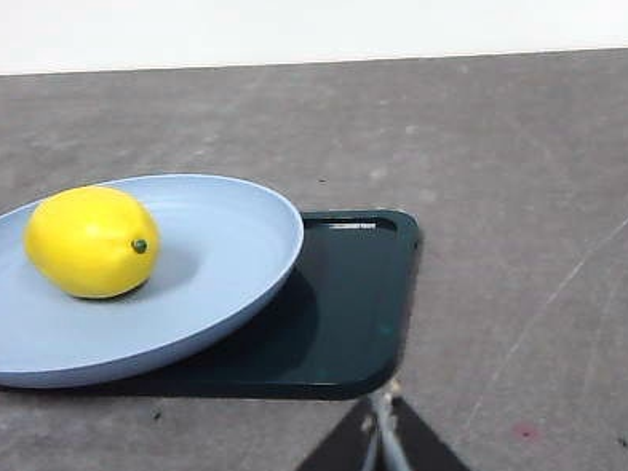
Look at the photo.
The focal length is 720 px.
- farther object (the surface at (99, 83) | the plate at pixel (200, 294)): the surface at (99, 83)
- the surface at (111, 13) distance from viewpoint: 78 centimetres
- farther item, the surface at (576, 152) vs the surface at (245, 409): the surface at (576, 152)
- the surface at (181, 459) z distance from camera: 30 centimetres
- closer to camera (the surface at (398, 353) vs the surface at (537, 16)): the surface at (398, 353)
